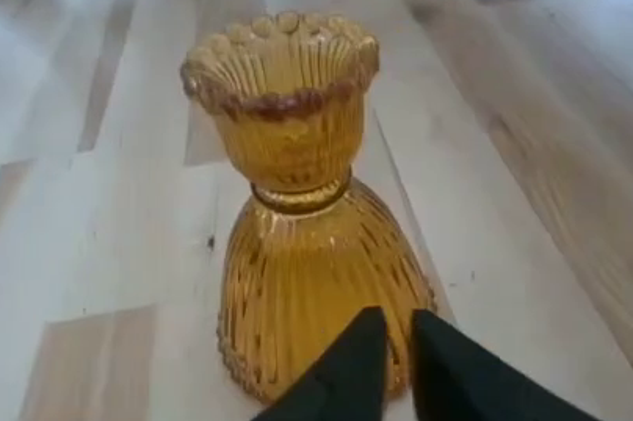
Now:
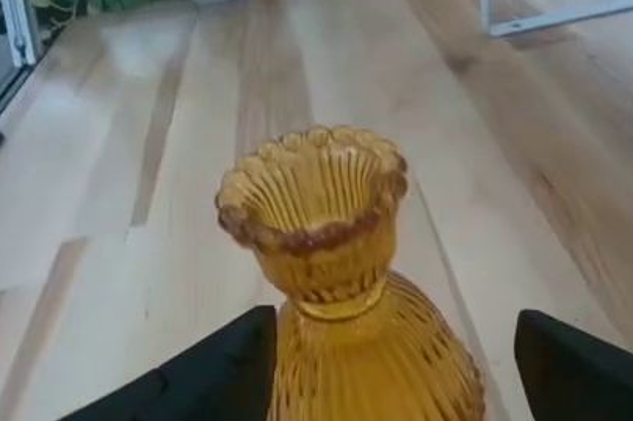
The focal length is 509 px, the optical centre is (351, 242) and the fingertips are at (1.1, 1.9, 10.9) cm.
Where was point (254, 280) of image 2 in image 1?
[208, 208]
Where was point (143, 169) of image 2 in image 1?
[91, 98]
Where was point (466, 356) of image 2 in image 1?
[420, 276]
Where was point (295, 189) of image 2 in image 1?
[266, 75]
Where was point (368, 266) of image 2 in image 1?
[335, 152]
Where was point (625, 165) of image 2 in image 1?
[579, 114]
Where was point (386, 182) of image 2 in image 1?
[359, 57]
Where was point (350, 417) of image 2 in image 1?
[308, 319]
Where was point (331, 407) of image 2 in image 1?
[289, 312]
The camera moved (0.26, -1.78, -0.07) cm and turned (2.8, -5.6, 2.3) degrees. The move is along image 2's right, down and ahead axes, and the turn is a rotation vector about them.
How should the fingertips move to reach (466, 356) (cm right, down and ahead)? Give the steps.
Match in image 1: (420, 276)
Lens distortion: small
Corrected for the turn = (420, 276) rotated by (-2.8, 5.6, -2.3) degrees = (474, 298)
Parallax in y = 298 - 356 = -58 px
Pixels from centre = 298 - 242 = 56 px
Depth = (focal length * move down - pixels from centre * move ahead) / parallax = (509 * (-1.78) - 56 * (-0.07)) / (-58) = (-906.02 - (-3.92)) / (-58) = -902.1 / (-58) = 15.6 cm
Right of the camera = (x - centre x) * depth / focal length = (466 - 351) * 15.6 / 509 = 3.5 cm
Down from the camera = (y - centre y) * depth / focal length = (356 - 242) * 15.6 / 509 = 3.5 cm
From the fingertips = (right, down, depth) - fingertips = (3.5, 3.5, 15.6) - (1.1, 1.9, 10.9) = (2.4, 1.6, 4.7) cm
Between the fingers? no
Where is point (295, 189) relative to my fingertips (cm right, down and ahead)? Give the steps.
Match in image 1: (266, 75)
Lens distortion: small
Corrected for the turn = (266, 75) rotated by (-2.8, 5.6, -2.3) degrees = (311, 106)
Parallax in y = 106 - 189 = -83 px
Pixels from centre = 106 - 242 = -136 px
Depth = (focal length * move down - pixels from centre * move ahead) / parallax = (509 * (-1.78) - (-136) * (-0.07)) / (-83) = (-906.02 - 9.52) / (-83) = -915.54 / (-83) = 11.0 cm
Right of the camera = (x - centre x) * depth / focal length = (295 - 351) * 11.0 / 509 = -1.2 cm
Down from the camera = (y - centre y) * depth / focal length = (189 - 242) * 11.0 / 509 = -1.1 cm
From the fingertips = (right, down, depth) - fingertips = (-1.2, -1.1, 11.0) - (1.1, 1.9, 10.9) = (-2.3, -3.0, 0.1) cm
Between the fingers? no
